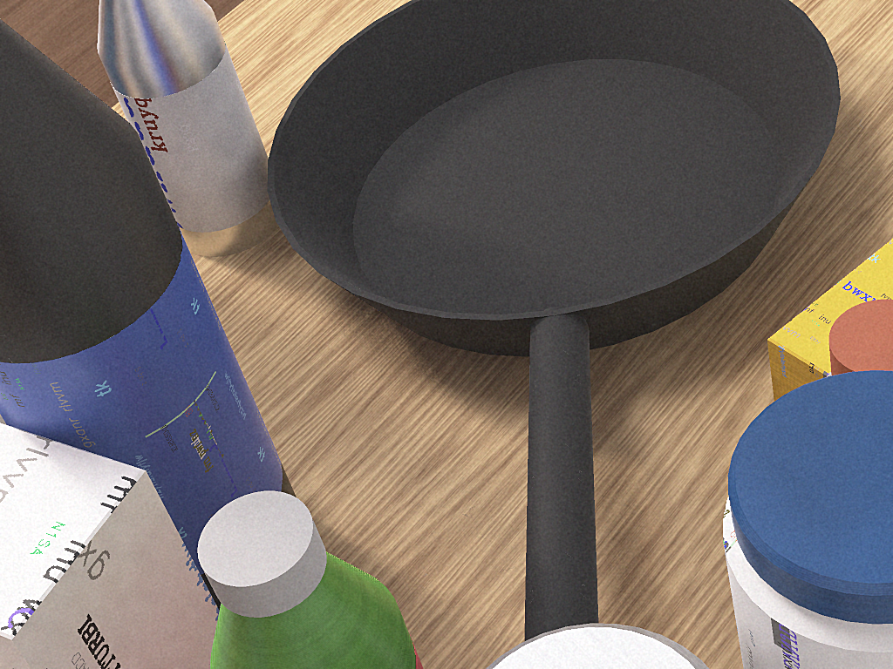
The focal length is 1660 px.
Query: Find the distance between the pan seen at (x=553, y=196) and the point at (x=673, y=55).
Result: Approx. 10.0 centimetres
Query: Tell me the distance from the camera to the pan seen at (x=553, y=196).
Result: Approx. 71.8 centimetres
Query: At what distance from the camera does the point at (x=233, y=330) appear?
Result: Approx. 70.8 centimetres
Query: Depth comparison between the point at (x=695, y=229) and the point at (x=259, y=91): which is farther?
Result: The point at (x=259, y=91)
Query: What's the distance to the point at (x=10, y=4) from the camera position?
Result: Approx. 102.3 centimetres
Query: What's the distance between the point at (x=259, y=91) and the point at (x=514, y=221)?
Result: Approx. 18.5 centimetres
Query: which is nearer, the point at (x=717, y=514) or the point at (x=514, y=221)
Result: The point at (x=717, y=514)
